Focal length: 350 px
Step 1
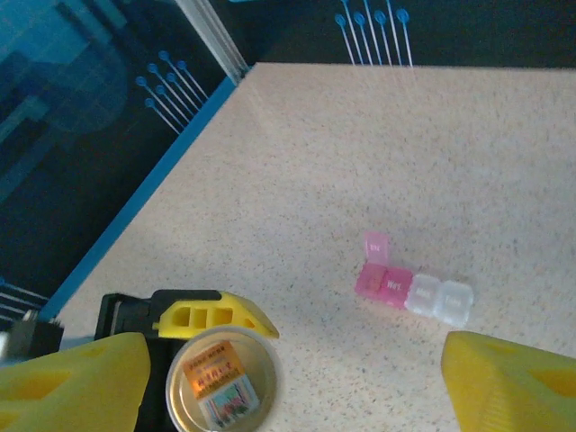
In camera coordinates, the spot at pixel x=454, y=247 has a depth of 388 mm.
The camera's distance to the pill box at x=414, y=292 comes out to 358 mm.
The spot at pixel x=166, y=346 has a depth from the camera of 223 mm.
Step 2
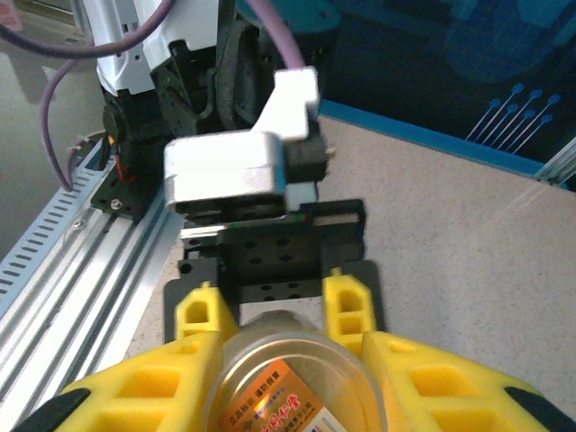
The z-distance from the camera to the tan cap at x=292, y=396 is 74 mm.
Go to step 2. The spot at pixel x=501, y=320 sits 499 mm from the camera.
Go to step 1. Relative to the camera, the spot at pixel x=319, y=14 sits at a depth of 592 mm.
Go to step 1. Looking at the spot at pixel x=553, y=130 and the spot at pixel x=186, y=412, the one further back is the spot at pixel x=553, y=130.
